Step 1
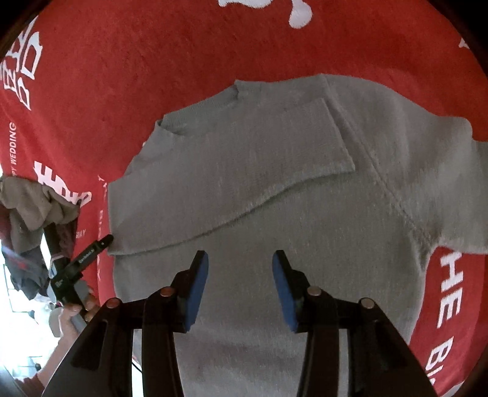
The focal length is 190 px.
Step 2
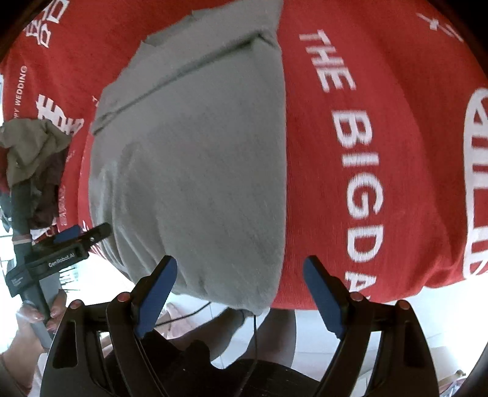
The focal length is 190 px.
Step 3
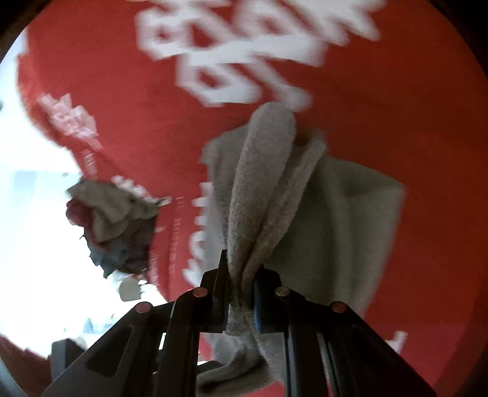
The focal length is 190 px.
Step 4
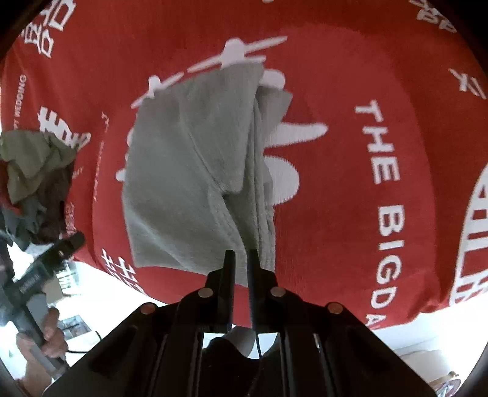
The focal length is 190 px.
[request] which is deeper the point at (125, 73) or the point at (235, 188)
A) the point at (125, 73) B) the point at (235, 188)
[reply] A) the point at (125, 73)
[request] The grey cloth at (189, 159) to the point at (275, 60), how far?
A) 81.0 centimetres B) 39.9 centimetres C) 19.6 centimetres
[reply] C) 19.6 centimetres
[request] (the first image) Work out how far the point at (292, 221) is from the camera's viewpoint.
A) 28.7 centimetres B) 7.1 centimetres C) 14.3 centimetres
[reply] C) 14.3 centimetres
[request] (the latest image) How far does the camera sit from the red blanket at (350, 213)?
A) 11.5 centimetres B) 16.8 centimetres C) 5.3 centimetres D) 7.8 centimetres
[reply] B) 16.8 centimetres
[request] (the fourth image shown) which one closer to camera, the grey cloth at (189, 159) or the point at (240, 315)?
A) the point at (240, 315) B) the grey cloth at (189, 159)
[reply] B) the grey cloth at (189, 159)
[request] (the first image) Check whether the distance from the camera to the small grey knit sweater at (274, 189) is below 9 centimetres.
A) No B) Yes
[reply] A) No
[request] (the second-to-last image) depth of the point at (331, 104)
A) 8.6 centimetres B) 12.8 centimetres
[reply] B) 12.8 centimetres
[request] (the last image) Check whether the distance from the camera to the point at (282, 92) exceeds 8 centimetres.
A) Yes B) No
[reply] A) Yes
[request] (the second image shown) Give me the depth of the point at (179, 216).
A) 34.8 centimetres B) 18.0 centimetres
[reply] B) 18.0 centimetres
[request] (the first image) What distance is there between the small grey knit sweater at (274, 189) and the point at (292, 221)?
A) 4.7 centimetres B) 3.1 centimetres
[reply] B) 3.1 centimetres
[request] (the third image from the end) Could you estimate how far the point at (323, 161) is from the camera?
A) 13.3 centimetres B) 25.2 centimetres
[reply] A) 13.3 centimetres
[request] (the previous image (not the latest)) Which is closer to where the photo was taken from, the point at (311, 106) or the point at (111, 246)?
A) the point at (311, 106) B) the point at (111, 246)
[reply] A) the point at (311, 106)
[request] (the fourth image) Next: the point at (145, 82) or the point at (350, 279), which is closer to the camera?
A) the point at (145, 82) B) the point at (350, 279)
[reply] B) the point at (350, 279)
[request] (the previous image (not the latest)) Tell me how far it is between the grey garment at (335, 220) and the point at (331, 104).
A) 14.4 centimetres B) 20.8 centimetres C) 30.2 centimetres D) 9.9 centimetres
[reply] D) 9.9 centimetres
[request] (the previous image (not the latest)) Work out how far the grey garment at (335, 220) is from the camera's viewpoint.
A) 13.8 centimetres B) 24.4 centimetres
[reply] A) 13.8 centimetres
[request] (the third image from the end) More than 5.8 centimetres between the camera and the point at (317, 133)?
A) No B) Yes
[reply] B) Yes
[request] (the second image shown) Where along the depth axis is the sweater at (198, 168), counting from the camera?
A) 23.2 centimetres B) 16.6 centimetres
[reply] B) 16.6 centimetres
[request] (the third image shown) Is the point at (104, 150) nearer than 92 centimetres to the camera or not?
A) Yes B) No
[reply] A) Yes
